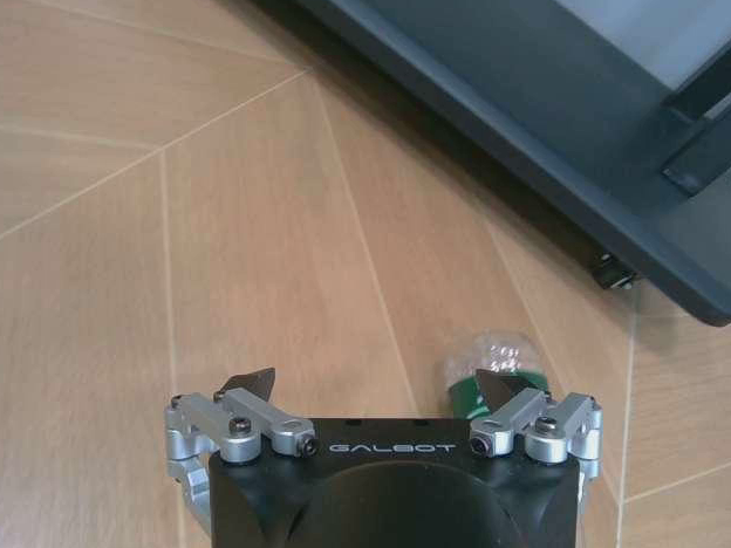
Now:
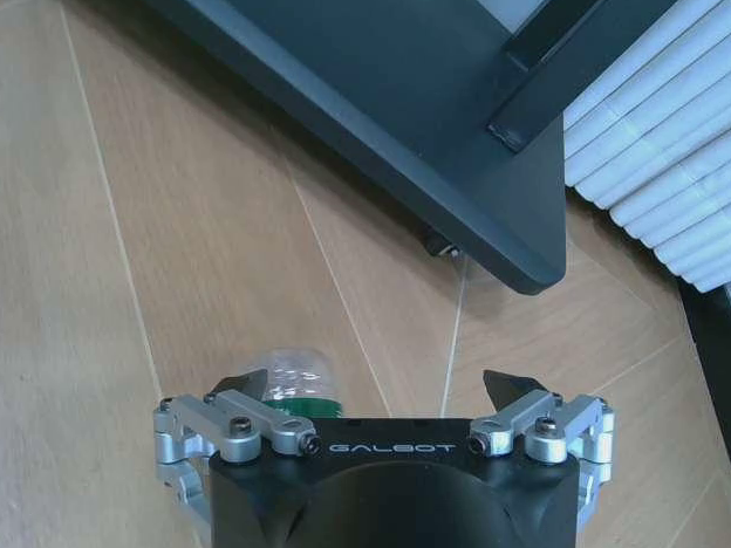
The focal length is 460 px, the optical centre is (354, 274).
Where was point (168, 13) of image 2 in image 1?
[405, 81]
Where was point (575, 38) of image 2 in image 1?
out of view
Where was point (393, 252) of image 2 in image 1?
[568, 281]
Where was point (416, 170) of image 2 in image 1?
[604, 204]
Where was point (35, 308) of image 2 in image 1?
[318, 289]
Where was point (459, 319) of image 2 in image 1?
[633, 348]
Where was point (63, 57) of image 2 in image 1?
[320, 116]
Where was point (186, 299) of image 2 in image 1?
[413, 297]
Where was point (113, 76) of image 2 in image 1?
[351, 129]
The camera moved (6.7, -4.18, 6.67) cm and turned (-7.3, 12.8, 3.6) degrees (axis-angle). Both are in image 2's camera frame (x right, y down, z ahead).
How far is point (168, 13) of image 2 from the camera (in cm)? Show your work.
Match in image 1: (405, 81)
Lens distortion: small
Without the rotation = (405, 81) rotated by (7.3, -12.8, -3.6) degrees = (287, 7)
Disparity in x = 287 - 168 = 119 px
Pixels from centre = 287 - 354 = -67 px
Depth = (focal length * move right - pixels from centre * move ahead) / disparity = (460 * 6.7 - (-67) * 6.67) / 119 = (3082 - (-446.89)) / 119 = 3528.89 / 119 = 29.7 cm
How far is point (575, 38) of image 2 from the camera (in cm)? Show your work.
Match in image 1: out of view, so can't triangulate
Depth ≈ 35.7 cm
